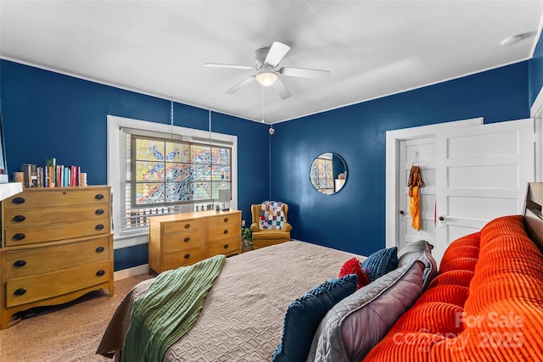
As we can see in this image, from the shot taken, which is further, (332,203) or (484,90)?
(332,203)

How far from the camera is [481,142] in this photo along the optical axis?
258 centimetres

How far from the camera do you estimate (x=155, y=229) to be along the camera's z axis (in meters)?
3.23

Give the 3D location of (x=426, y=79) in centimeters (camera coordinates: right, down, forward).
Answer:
(193, -127, 295)

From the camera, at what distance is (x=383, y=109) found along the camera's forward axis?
355 cm

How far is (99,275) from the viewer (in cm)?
266

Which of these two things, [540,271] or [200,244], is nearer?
[540,271]

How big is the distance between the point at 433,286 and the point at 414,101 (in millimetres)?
2962

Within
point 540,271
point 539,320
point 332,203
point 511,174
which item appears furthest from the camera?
point 332,203

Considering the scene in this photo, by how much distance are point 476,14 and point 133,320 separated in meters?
3.13

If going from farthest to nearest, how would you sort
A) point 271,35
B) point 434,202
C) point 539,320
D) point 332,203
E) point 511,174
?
point 332,203 → point 434,202 → point 511,174 → point 271,35 → point 539,320

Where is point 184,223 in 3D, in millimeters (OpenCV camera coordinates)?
(-1218, 594, 3311)

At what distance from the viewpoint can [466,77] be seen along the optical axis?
2822 millimetres

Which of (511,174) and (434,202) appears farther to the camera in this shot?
(434,202)

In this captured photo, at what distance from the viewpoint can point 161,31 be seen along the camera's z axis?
199 centimetres

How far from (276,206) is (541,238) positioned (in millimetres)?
3777

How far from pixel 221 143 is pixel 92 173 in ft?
6.63

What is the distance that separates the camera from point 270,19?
1816 millimetres

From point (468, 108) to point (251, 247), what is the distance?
12.8ft

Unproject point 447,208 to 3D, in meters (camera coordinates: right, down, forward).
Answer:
(2.05, 0.33, 2.75)

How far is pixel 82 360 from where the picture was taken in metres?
1.79

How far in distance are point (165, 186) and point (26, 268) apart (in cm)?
176

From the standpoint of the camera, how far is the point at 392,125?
3.46 m
